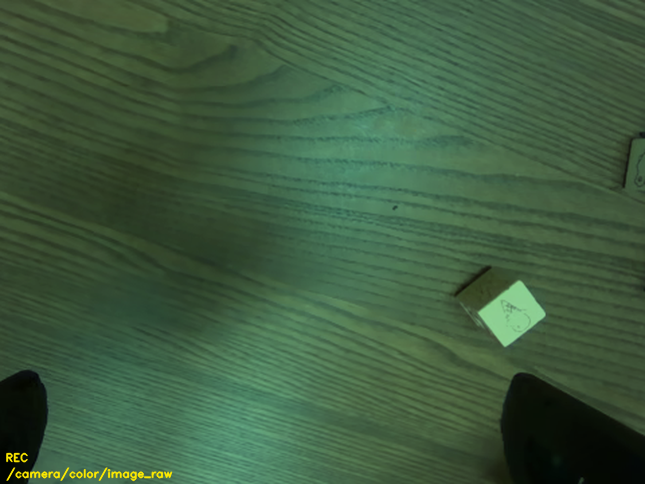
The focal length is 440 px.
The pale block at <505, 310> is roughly 0.034 m across.
